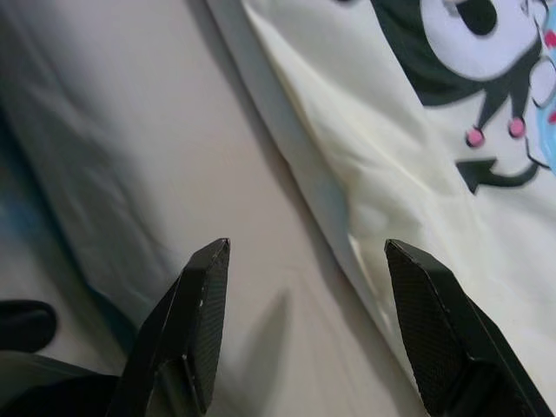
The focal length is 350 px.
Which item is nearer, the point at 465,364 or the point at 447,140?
the point at 465,364

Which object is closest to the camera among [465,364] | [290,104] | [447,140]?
[465,364]

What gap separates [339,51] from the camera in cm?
13.9

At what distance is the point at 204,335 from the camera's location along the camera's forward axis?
0.08 m

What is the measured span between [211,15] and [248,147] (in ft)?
0.19

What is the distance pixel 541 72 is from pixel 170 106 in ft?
0.62

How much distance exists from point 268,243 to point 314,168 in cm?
4.4

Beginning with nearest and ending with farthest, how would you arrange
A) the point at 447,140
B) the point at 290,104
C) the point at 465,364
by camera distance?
the point at 465,364, the point at 290,104, the point at 447,140

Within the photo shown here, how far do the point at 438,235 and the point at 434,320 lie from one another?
0.309 ft

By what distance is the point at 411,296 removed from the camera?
9.2cm

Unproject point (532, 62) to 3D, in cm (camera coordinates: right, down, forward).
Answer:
(13.1, -7.5, 18.4)

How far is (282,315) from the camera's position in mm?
181

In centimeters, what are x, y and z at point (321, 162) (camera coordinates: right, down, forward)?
(1.9, -1.9, 15.2)

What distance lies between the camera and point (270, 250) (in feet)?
0.57

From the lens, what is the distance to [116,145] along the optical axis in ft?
0.50

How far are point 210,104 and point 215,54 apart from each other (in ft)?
0.07

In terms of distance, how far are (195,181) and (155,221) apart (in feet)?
0.08

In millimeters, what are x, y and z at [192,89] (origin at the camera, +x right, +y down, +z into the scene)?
(-37, -51, 153)

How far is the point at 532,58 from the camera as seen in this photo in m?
0.18

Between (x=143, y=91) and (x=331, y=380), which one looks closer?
(x=143, y=91)

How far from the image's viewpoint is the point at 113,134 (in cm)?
15.1

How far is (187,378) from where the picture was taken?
0.235 ft

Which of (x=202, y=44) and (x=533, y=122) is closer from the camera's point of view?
(x=202, y=44)
